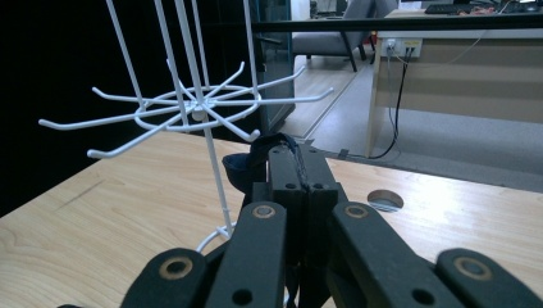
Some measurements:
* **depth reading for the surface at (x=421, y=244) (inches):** 13.1
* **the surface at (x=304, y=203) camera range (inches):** 3.2
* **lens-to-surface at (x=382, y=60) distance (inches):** 51.5
